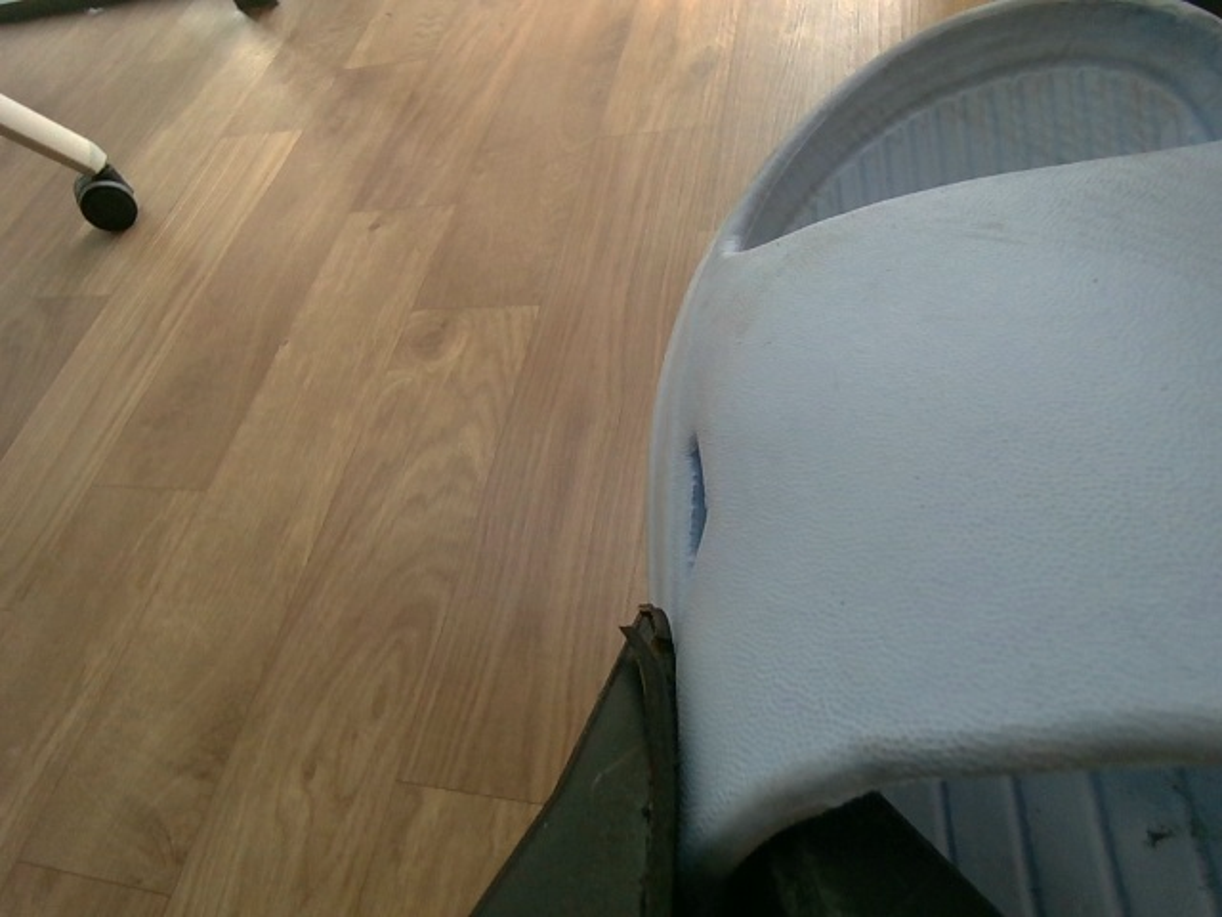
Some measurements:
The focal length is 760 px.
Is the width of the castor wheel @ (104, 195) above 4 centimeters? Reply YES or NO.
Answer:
YES
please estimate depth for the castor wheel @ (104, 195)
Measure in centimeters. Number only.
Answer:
84.3
